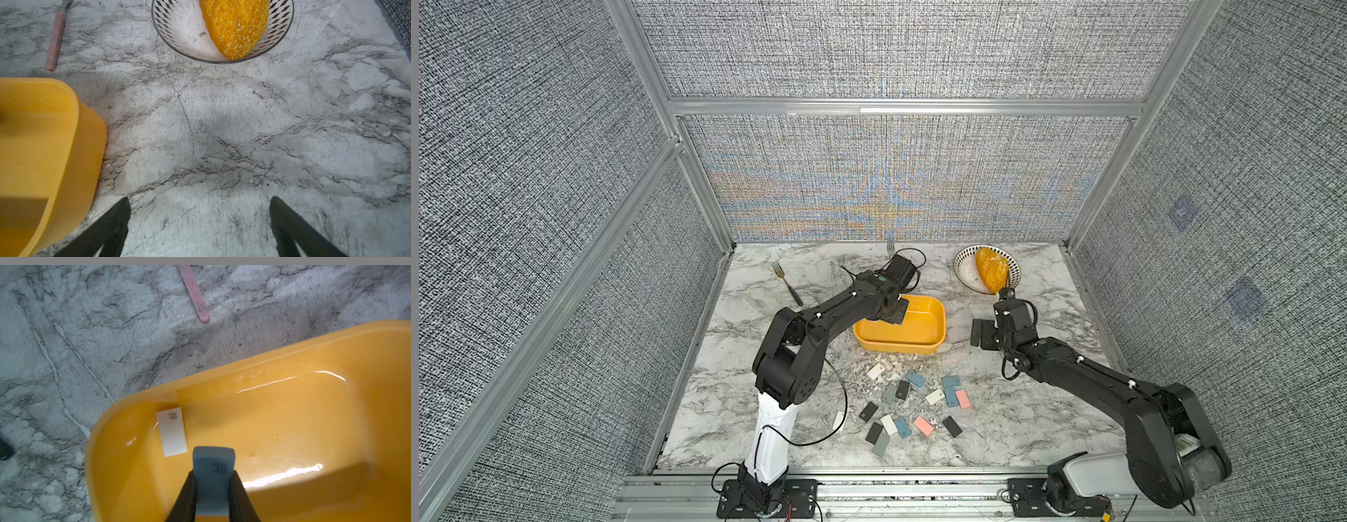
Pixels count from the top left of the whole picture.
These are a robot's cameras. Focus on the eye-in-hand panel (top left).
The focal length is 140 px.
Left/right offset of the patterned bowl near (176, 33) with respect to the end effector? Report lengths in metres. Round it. 0.04 m to the left
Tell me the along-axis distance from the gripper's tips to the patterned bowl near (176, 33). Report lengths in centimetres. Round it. 21 cm
